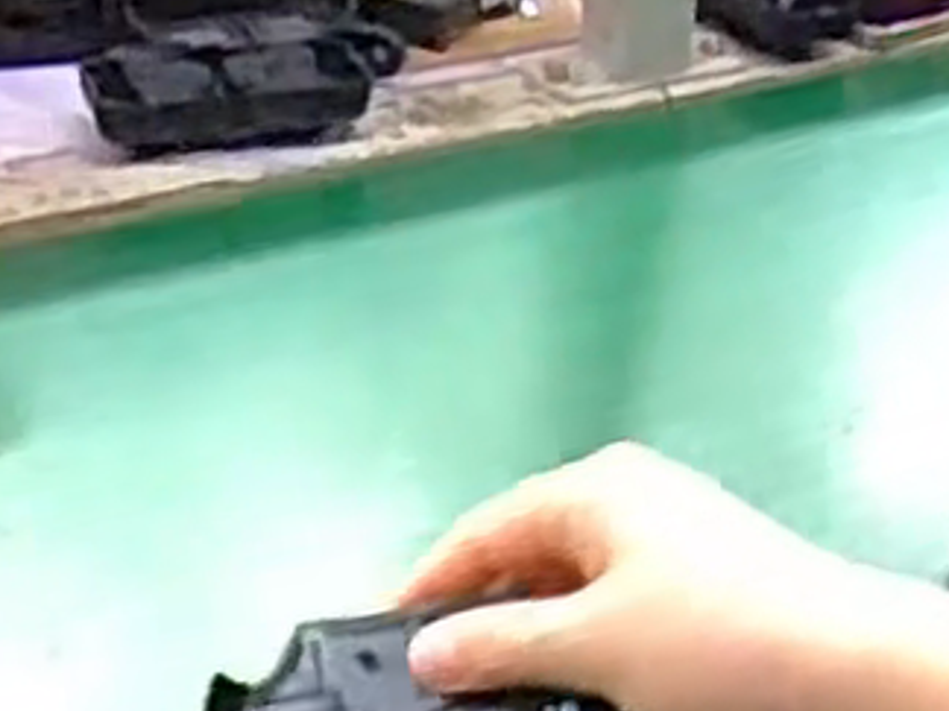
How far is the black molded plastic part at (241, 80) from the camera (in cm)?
82.7
